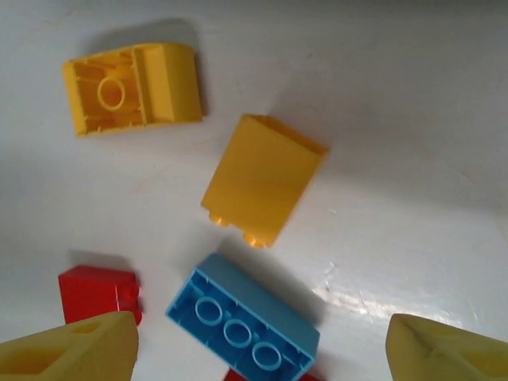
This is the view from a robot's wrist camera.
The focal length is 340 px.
Prompt: Rotate the picture so its left edge becomes the top. Is the curved yellow block at 131,87 now below or above the hollow-side-up blue brick at 244,325?
Response: Above.

Prompt: Suppose a pointer is wrongly resting on the hollow-side-up blue brick at 244,325 instead of the curved yellow block at 131,87. To fix it, should it slide right or left in the picture?
Response: Left.

